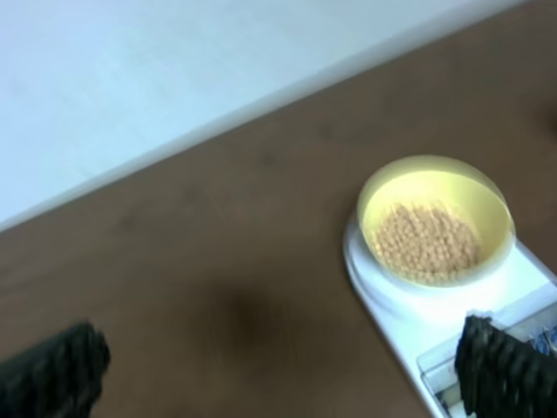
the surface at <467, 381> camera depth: 9cm.
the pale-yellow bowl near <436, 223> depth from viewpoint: 35cm.
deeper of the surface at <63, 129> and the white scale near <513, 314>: The surface at <63, 129>.
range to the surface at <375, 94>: 56cm.
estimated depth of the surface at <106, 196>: 52cm.
